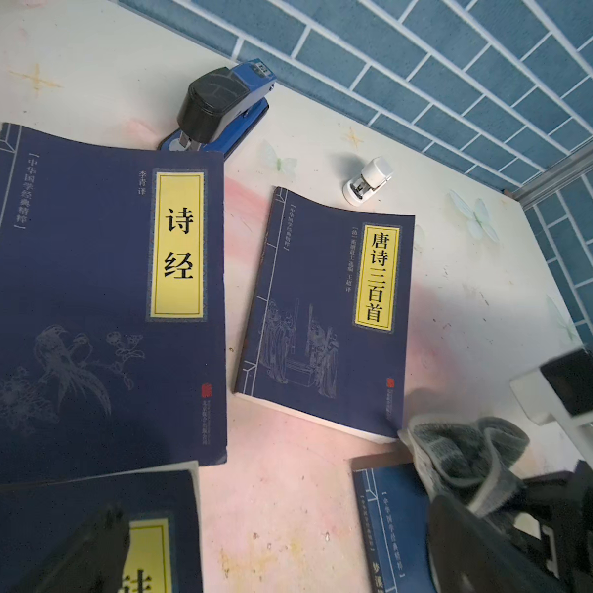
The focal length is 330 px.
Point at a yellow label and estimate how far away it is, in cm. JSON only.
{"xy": [382, 237], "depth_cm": 29.6}
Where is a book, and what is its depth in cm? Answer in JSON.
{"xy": [322, 365], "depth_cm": 25.0}
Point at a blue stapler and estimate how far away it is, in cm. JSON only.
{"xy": [224, 107], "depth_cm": 21.8}
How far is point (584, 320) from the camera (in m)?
0.593
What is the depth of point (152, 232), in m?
0.202
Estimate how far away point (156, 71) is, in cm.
28.0
